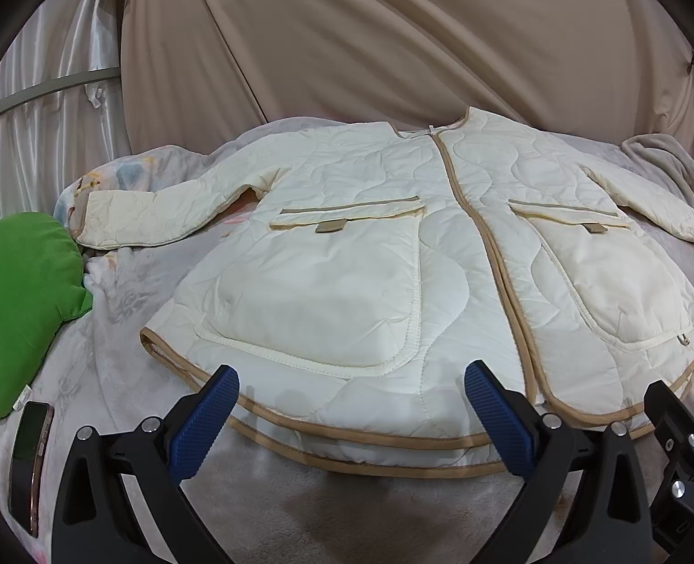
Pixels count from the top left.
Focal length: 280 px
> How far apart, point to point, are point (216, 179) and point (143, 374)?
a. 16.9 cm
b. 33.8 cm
b. 33.8 cm
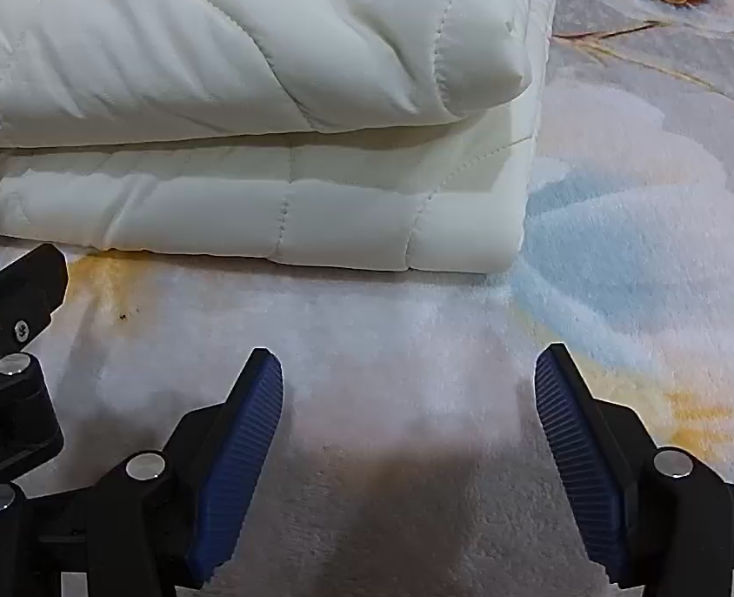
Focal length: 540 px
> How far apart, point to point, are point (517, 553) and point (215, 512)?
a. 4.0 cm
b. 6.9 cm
b. 6.9 cm
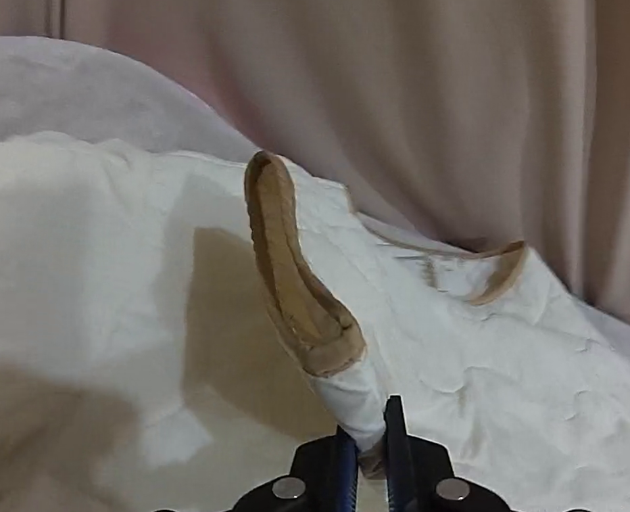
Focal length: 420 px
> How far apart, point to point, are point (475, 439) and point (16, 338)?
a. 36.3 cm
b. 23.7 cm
b. 23.7 cm
